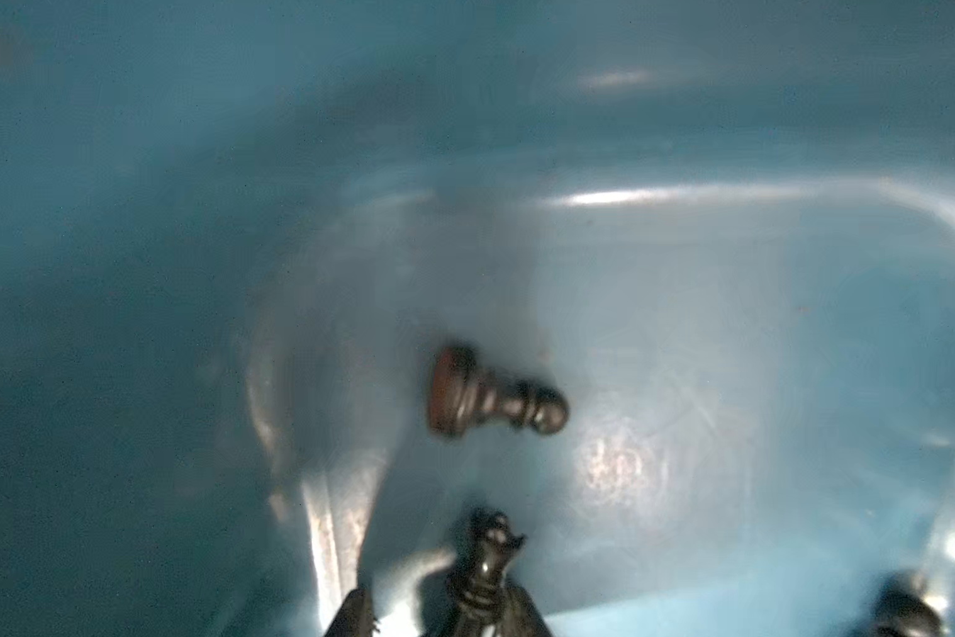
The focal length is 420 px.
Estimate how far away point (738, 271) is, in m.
0.074
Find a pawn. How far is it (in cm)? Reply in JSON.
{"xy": [470, 398], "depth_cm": 7.9}
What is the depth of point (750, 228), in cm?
7.1
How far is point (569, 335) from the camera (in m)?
0.079
